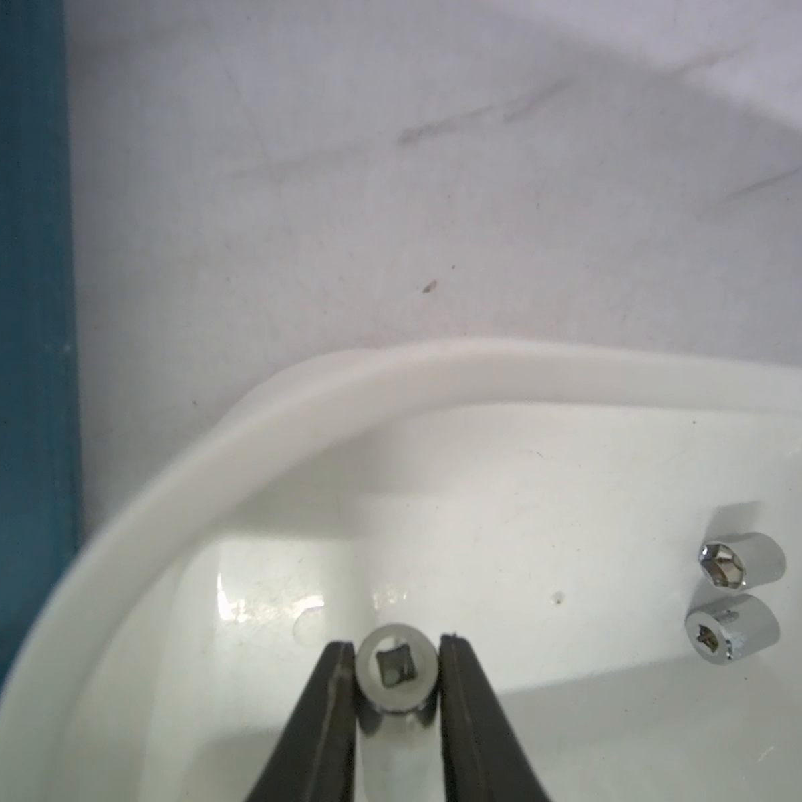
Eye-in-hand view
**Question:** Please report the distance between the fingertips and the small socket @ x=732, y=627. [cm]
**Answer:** Looks like 13.9 centimeters.

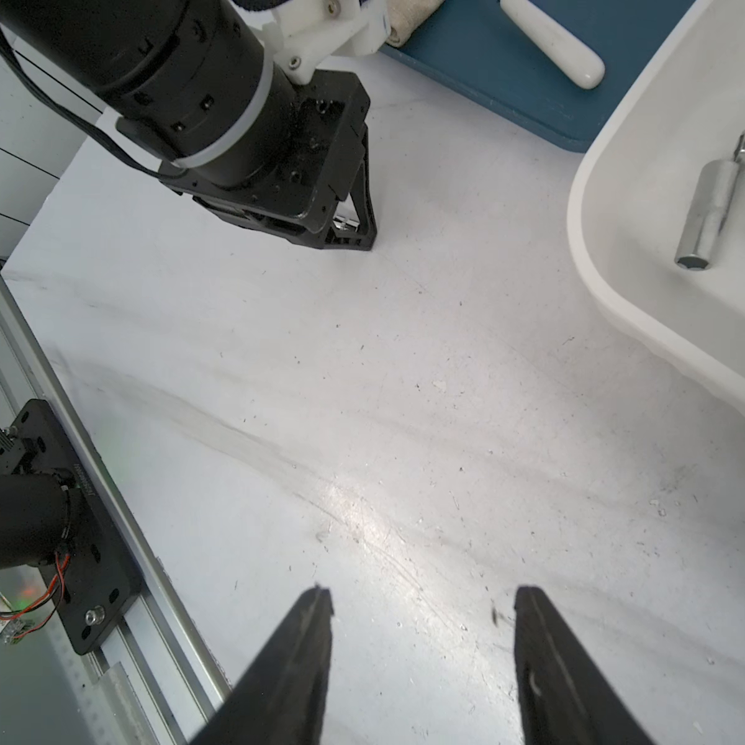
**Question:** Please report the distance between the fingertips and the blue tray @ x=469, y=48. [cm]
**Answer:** Looks like 31.8 centimeters.

